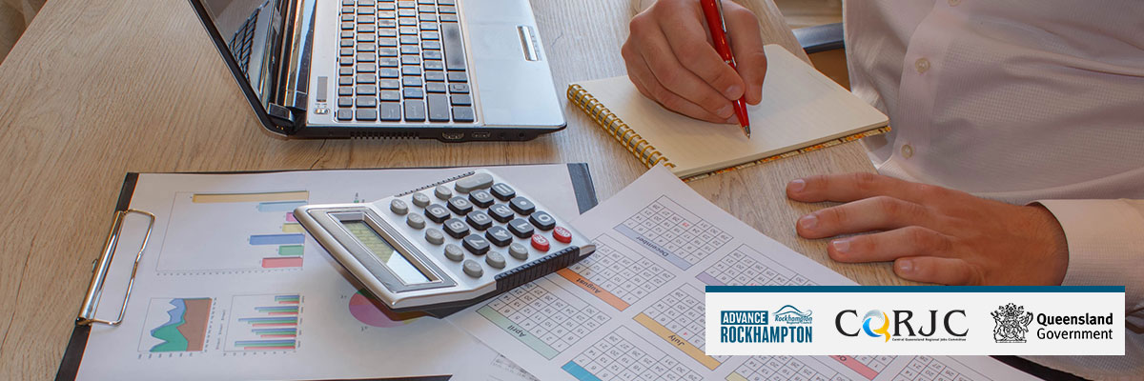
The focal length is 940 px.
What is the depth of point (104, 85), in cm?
70.6
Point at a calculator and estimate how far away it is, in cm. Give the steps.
Location: (445, 243)
Edges: (315, 238), (594, 245)
Size in the image = sqrt((594 - 315)^2 + (245 - 238)^2) = 279 px
Physical size ≈ 16.4 cm
Distance = focal length * physical size / size in the image = 940 * 16.4 / 279 = 55.3 cm
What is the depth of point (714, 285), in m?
0.57
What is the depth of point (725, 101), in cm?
70.3
